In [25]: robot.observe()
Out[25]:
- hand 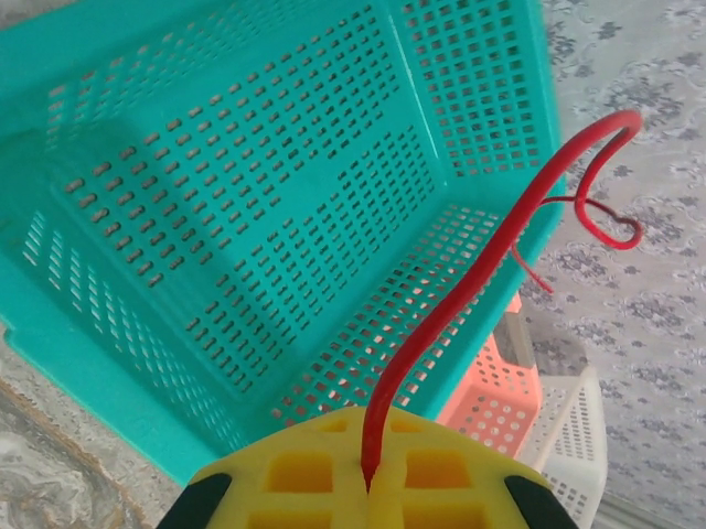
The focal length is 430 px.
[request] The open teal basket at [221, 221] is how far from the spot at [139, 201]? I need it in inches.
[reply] 1.9
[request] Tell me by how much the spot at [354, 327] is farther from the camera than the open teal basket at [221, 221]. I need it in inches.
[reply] 3.0
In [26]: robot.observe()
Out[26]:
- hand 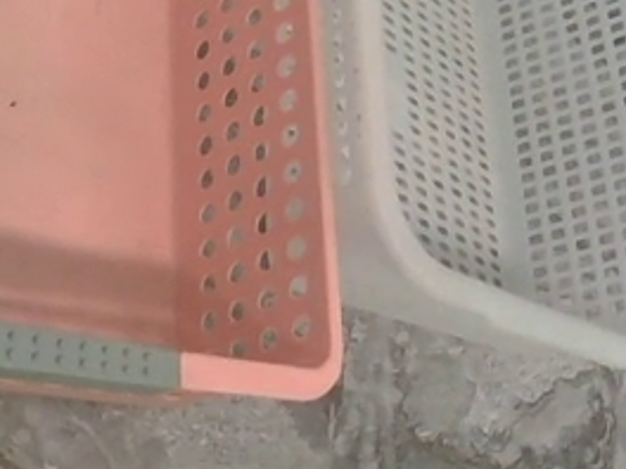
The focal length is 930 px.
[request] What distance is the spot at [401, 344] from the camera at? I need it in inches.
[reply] 18.3
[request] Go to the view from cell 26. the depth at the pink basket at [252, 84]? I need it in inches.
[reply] 14.7
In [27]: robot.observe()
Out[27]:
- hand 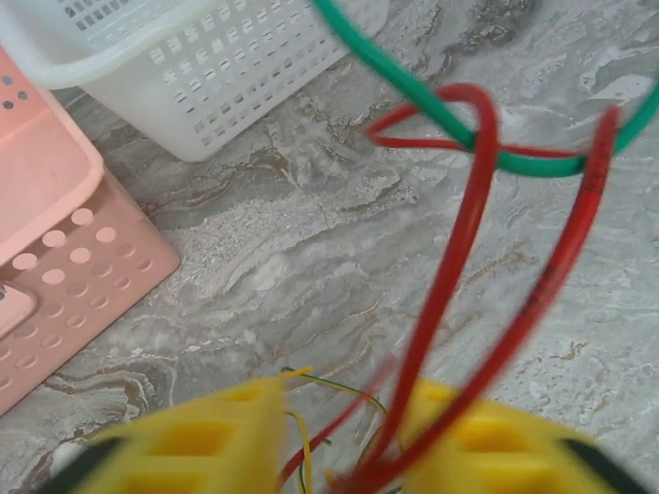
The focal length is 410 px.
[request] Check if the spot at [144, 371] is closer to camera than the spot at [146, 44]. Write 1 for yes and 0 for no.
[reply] 0
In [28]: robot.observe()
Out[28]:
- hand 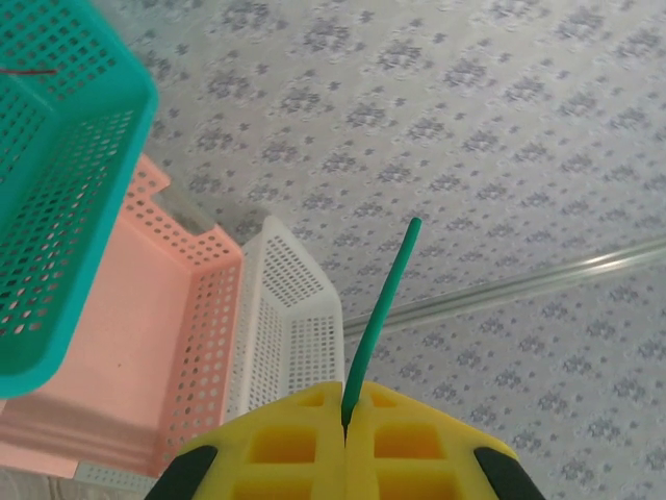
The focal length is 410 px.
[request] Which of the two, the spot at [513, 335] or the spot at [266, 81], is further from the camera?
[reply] spot at [513, 335]
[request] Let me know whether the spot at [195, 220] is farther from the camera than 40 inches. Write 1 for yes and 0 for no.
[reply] 0
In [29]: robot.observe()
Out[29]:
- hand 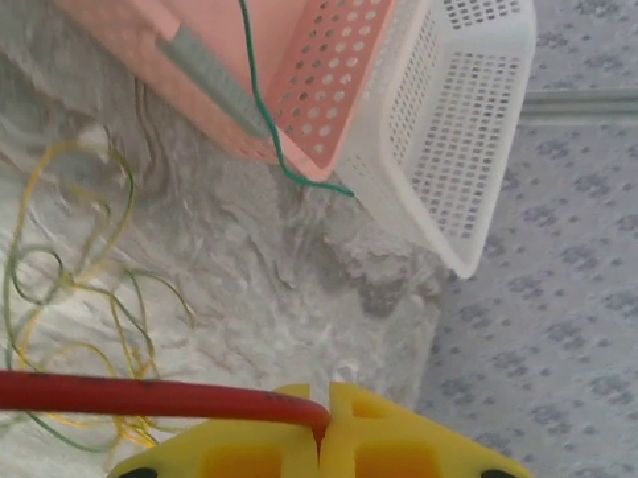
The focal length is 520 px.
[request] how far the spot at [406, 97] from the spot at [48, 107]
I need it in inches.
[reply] 16.0
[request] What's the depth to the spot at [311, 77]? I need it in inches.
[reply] 15.1
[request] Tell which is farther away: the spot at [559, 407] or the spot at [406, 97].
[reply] spot at [559, 407]
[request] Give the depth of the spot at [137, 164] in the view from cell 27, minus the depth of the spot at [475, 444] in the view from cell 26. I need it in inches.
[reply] -6.9
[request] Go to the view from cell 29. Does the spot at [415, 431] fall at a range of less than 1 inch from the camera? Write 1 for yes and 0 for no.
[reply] 0
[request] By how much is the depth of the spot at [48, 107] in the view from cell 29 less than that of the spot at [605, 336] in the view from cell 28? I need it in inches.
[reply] 20.2
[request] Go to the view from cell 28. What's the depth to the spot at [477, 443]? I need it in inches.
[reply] 2.5
